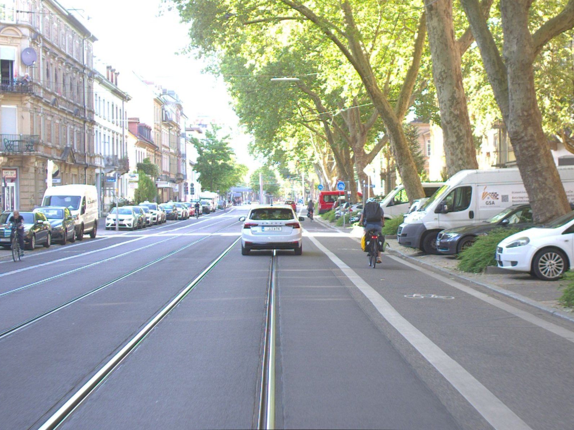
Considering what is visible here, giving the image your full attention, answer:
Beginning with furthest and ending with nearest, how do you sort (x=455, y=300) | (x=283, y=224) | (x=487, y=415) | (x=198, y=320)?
(x=283, y=224) > (x=455, y=300) > (x=198, y=320) > (x=487, y=415)

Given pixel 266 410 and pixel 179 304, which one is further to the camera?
pixel 179 304

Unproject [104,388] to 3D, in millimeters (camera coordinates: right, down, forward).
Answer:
(-1503, 1427, 10160)

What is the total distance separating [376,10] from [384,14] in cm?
353

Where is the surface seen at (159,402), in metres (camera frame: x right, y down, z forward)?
(-0.96, 1.40, 9.28)

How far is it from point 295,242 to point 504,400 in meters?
24.1

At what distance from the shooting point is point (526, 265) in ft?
75.8

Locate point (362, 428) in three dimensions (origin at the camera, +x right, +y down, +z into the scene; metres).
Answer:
(0.51, 1.43, 8.31)

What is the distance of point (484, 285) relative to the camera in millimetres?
23467

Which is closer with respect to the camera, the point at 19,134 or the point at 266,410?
the point at 266,410

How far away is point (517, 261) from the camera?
23.3 meters

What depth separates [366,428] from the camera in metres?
8.34

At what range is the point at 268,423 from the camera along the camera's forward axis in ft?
27.6

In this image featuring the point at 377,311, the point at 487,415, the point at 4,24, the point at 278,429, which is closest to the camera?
the point at 278,429

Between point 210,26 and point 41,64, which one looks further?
point 41,64

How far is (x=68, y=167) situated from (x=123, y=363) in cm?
6956

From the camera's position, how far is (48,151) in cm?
7453

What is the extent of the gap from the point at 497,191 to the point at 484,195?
40 cm

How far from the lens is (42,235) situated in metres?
44.7

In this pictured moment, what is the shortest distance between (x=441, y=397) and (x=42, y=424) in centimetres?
311

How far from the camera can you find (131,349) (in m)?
12.6

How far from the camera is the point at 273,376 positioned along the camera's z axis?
10.8 meters

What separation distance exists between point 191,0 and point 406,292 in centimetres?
2663
